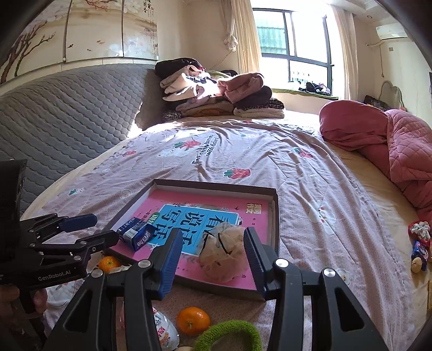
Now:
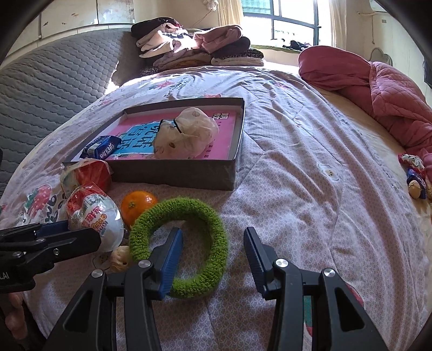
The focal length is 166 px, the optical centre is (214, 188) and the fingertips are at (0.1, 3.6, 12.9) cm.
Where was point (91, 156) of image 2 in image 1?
[127, 243]
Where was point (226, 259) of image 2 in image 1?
out of view
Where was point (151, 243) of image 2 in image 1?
[210, 346]
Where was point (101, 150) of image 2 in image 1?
[138, 239]
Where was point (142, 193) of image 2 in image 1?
[196, 311]
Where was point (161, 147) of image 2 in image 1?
[208, 265]
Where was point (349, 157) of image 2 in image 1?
[363, 256]
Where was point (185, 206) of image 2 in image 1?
[236, 329]
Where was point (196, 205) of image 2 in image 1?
[242, 326]
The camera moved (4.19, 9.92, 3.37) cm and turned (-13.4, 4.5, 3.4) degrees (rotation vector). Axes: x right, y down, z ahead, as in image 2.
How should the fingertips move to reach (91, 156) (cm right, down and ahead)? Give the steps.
Match in image 1: (127, 243)
Lens distortion: too large to triangulate
Estimated depth ~ 21.9 cm
Right of the camera ~ -20.7 cm
Down from the camera ~ -5.5 cm
Offset = (right, down, depth) - fingertips = (-20.7, -5.5, 21.9) - (0.1, 3.6, 12.9) = (-20.8, -9.1, 9.0) cm
Would closing now pinch that exact spot? no
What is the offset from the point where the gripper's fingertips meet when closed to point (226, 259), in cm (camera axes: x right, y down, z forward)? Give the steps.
Match in image 1: out of view, so can't triangulate
Estimated depth ~ 11.0 cm
Right of the camera ~ 0.9 cm
Down from the camera ~ 5.0 cm
Offset = (right, down, depth) - fingertips = (0.9, 5.0, 11.0) - (0.1, 3.6, 12.9) = (0.8, 1.4, -1.9) cm
Would closing now pinch that exact spot? yes
